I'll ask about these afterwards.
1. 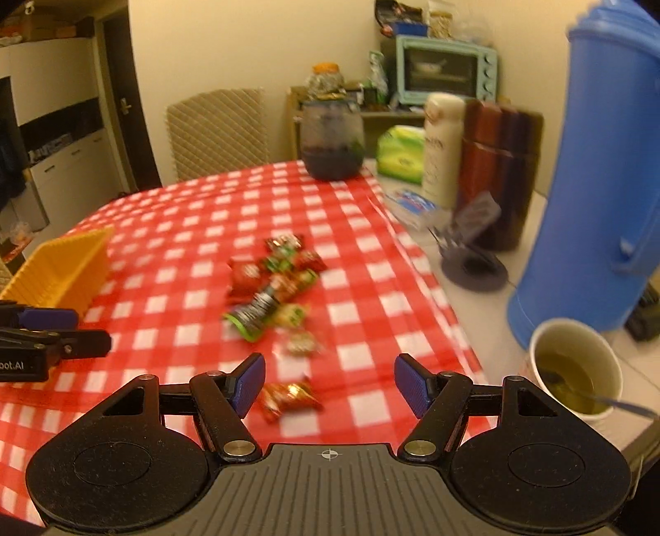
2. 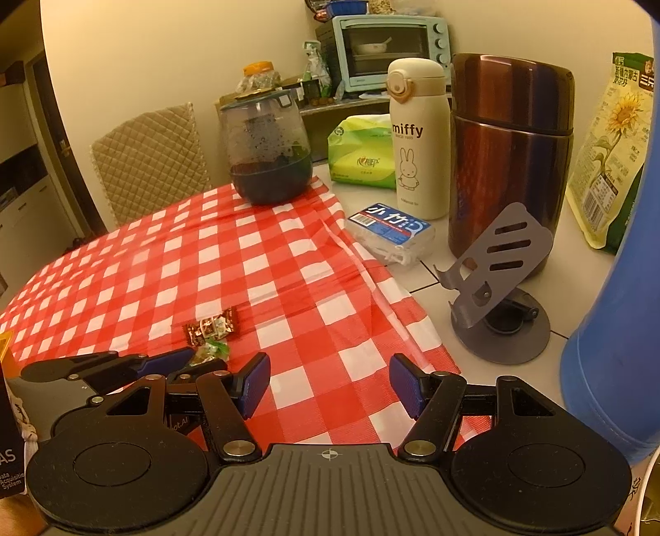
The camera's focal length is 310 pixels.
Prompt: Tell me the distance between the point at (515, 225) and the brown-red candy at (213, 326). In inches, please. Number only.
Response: 9.8

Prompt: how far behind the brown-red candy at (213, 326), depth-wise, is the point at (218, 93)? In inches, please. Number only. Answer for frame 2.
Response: 30.3

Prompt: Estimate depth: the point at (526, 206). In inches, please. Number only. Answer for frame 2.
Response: 8.3

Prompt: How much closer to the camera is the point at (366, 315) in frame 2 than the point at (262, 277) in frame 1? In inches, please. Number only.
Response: 3.6

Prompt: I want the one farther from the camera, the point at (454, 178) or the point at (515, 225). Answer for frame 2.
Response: point at (454, 178)

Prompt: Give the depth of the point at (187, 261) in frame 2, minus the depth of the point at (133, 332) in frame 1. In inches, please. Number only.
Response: 2.2

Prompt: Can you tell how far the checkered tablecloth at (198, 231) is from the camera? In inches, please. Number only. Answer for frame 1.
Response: 18.4

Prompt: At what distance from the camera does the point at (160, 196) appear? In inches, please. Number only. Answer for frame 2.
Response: 39.0

